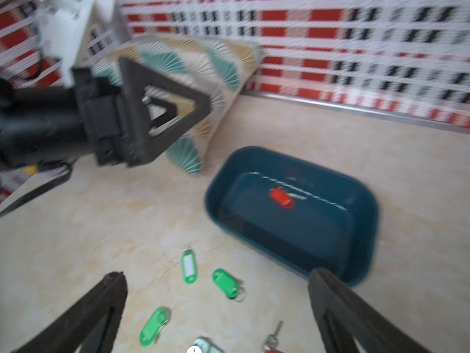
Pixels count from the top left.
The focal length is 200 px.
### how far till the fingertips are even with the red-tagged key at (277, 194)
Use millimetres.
269 mm

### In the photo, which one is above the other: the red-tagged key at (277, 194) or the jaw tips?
the red-tagged key at (277, 194)

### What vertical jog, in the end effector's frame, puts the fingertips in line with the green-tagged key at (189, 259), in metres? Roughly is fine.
down 0.19 m

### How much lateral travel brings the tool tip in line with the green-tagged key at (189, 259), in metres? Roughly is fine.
left 0.05 m

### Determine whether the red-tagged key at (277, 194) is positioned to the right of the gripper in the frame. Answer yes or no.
yes

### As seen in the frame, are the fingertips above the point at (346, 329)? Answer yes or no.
yes

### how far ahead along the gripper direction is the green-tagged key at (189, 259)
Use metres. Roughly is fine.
0.18 m

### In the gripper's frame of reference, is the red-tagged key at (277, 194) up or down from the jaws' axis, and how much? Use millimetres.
down 119 mm

